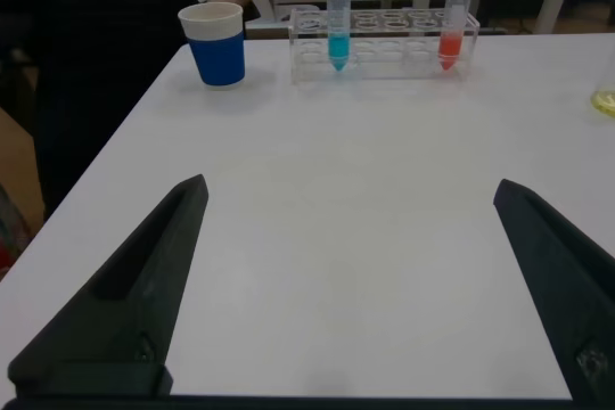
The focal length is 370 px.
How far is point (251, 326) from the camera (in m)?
0.244
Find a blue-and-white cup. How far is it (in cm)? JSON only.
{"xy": [210, 21], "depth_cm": 41.7}
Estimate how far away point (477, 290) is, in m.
0.259
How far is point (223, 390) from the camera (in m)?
0.214
